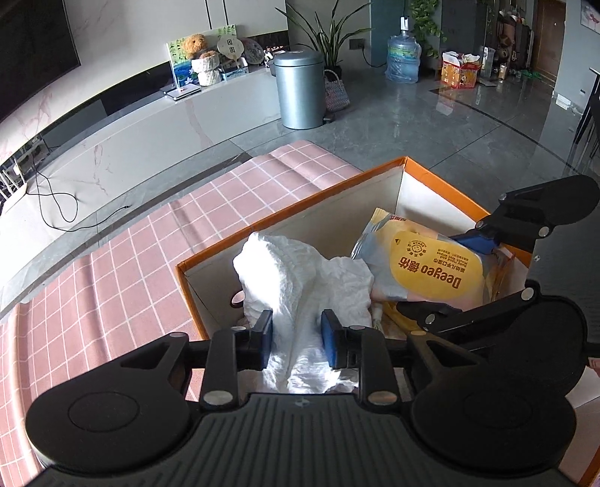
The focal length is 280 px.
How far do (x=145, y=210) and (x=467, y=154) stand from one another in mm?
1532

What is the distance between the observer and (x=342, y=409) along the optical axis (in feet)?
0.19

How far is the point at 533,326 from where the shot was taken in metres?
0.09

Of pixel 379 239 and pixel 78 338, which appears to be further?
pixel 78 338

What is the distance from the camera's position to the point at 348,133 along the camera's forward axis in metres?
1.30

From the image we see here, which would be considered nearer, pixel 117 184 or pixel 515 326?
pixel 515 326

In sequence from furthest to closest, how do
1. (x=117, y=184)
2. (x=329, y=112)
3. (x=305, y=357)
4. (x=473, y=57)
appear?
(x=473, y=57), (x=329, y=112), (x=117, y=184), (x=305, y=357)

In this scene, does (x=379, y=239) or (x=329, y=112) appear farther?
(x=329, y=112)

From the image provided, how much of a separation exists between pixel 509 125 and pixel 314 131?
141.0 centimetres

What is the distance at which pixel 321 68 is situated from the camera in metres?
1.16

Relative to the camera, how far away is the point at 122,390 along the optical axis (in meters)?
0.05

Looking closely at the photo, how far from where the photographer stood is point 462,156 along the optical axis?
3.710 feet

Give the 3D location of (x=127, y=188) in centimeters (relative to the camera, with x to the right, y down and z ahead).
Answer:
(-86.1, -31.0, 117.1)

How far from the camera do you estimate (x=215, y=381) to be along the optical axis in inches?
2.60

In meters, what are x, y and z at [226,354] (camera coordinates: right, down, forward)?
(-0.023, 0.032, 0.080)

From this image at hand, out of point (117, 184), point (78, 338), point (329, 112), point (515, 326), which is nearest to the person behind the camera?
point (515, 326)

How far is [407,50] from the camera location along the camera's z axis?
5.384ft

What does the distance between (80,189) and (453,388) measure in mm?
1472

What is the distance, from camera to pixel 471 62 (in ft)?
5.59

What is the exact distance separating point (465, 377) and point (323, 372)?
0.09 m

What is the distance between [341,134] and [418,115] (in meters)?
0.57

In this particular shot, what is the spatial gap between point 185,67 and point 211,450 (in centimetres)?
160.8

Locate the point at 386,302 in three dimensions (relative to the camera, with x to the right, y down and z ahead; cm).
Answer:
(6.2, 3.8, 19.3)
